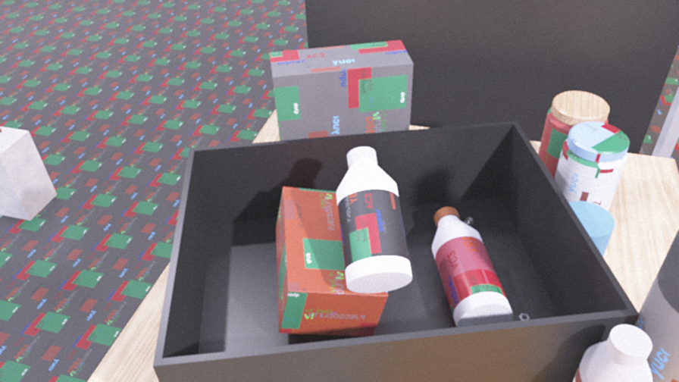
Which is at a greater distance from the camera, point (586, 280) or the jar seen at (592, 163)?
The jar seen at (592, 163) lies farther out.

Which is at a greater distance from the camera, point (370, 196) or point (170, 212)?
Point (170, 212) lies farther out.

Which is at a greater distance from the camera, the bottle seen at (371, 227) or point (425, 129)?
Point (425, 129) lies farther out.

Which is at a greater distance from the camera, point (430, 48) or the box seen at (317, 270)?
Point (430, 48) lies farther out.

